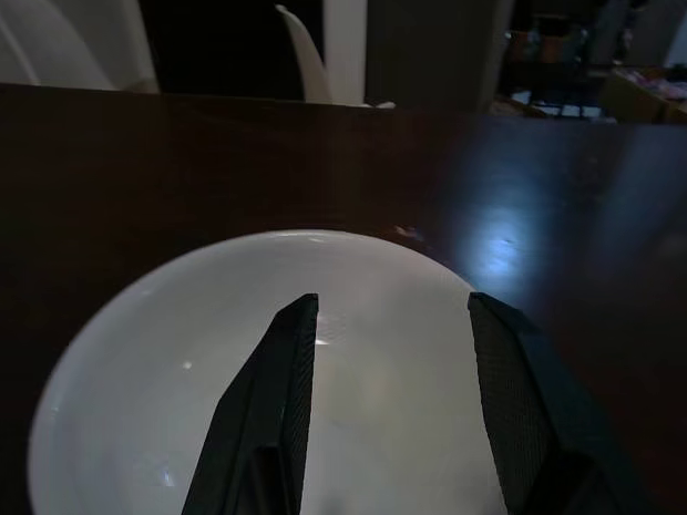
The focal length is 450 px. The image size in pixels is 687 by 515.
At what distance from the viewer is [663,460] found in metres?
0.16

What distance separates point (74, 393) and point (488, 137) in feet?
1.22

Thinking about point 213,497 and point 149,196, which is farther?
point 149,196

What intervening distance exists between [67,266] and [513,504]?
0.813 ft

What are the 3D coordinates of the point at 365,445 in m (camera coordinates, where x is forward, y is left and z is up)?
(0.149, -0.007, -0.061)

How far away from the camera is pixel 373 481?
0.458 feet

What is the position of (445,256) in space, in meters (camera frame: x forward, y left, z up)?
(0.259, -0.058, 0.000)

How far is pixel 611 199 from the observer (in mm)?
312

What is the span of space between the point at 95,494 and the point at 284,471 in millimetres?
80

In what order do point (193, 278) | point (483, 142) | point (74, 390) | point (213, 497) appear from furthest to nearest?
1. point (483, 142)
2. point (193, 278)
3. point (74, 390)
4. point (213, 497)

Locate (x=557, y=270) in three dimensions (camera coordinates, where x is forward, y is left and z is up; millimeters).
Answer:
(248, -117, -7)

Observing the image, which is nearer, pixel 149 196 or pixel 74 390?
pixel 74 390

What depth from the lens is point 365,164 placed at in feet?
1.18

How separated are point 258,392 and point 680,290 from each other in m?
0.25

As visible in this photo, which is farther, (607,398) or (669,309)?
(669,309)

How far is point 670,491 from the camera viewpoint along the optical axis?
0.15 metres

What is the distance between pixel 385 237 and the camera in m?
0.27

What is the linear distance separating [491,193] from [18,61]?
3.190 ft

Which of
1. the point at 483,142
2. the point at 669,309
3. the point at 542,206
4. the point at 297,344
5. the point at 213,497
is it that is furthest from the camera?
the point at 483,142

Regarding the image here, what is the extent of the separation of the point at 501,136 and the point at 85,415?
38.3 cm

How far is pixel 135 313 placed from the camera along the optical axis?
155 millimetres

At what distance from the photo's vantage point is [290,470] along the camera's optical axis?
72 millimetres

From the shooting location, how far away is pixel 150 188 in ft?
1.05
